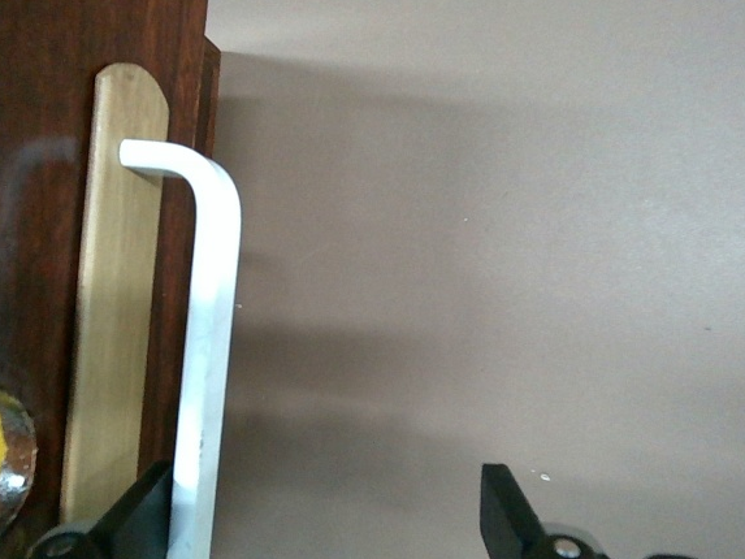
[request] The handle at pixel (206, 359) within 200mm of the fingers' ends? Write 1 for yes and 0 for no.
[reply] 1
